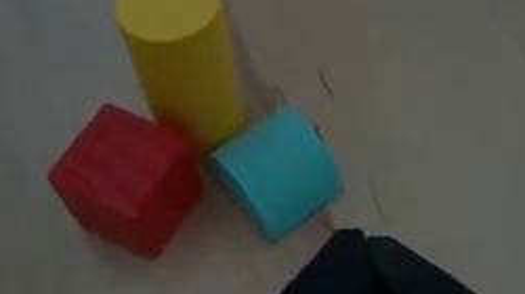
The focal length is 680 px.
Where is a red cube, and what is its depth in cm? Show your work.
Position in the image: (129, 177)
Opposite edges: (74, 139), (186, 217)
Apparent span = sqrt((186 - 74)^2 + (217 - 139)^2) = 136 px
Physical span ≈ 4.1 cm
Distance = focal length * physical span / apparent span = 680 * 4.1 / 136 = 20.5 cm
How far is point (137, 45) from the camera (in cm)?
18.4
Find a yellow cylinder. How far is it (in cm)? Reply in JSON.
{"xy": [179, 45], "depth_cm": 18.1}
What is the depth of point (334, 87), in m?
0.245
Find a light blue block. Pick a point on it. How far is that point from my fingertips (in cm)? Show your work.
Where the fingertips would meet: pixel (374, 261), depth ≈ 10.9 cm
Light blue block: pixel (274, 171), depth ≈ 20.8 cm
Ahead = object depth - fingertip depth = 20.8 - 10.9 = 9.9 cm
Right of the fingertips ≈ -2.1 cm
Down from the fingertips ≈ -1.1 cm
Total distance = sqrt(ahead^2 + right^2 + down^2) = sqrt(9.9^2 + (-2.1)^2 + (-1.1)^2) = 10.2 cm
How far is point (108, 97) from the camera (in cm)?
24.5
